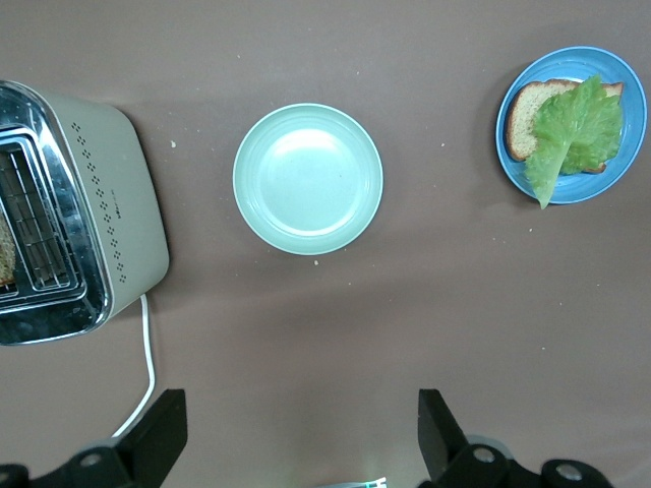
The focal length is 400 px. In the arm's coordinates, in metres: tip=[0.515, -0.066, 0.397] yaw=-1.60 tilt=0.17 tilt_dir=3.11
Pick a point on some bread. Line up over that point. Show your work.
Bread: pixel (7, 246)
Where the gripper would land: (321, 221)
Offset right in the picture ≈ -0.303 m
Offset up in the picture ≈ 0.013 m (as if seen from straight overhead; perspective puts the point's pixel below the landing spot)
Picture right, in the arm's axes = (cos(yaw), sin(yaw)) = (cos(-1.60), sin(-1.60)) = (-0.029, -1.000)
Picture up, in the arm's axes = (-sin(yaw), cos(yaw)) = (1.000, -0.029)
Move = offset right × picture right + offset up × picture up = -0.303 × (-0.029, -1.000) + 0.013 × (1.000, -0.029) = (0.022, 0.303) m
New position = tip + move = (0.515, -0.066) + (0.022, 0.303) = (0.537, 0.237) m
Distance to move = √(0.022² + 0.303²) = 0.304 m
Lined up to begin with (within 0.02 m)? 0.304 ≥ 0.02, so no
